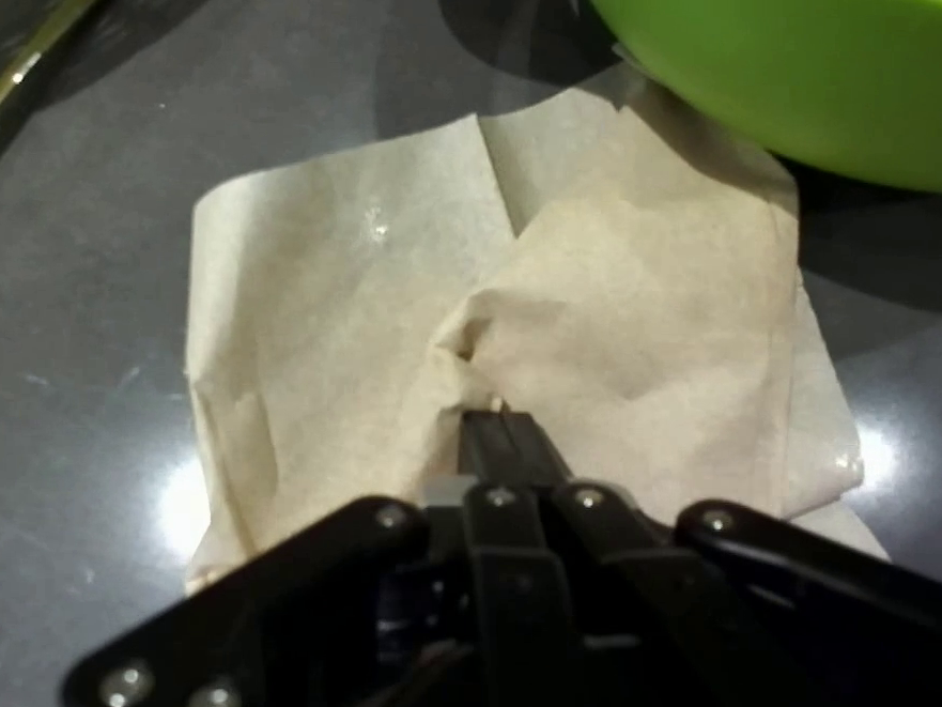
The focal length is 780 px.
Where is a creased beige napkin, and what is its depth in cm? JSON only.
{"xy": [618, 290], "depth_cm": 17.8}
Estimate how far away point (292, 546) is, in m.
0.113
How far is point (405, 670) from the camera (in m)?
0.121
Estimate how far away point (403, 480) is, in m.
0.173
